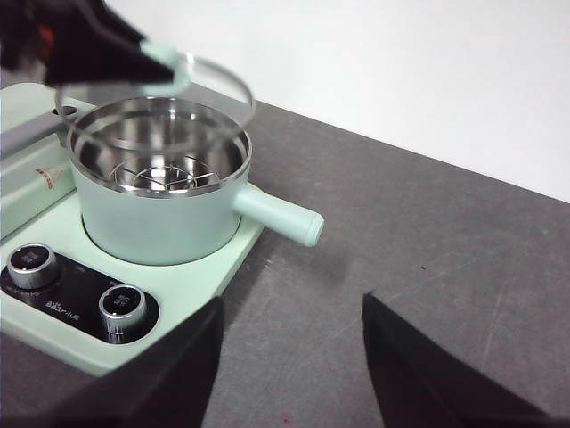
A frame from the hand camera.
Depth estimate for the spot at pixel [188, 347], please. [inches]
3.6
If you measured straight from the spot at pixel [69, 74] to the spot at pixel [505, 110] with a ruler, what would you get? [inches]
24.8
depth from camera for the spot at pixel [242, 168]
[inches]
14.0
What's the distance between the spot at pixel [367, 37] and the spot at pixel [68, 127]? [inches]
19.1
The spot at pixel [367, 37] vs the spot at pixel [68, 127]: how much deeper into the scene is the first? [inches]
10.9
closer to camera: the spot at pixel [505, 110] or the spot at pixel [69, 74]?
spot at pixel [69, 74]
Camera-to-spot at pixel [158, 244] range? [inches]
13.6
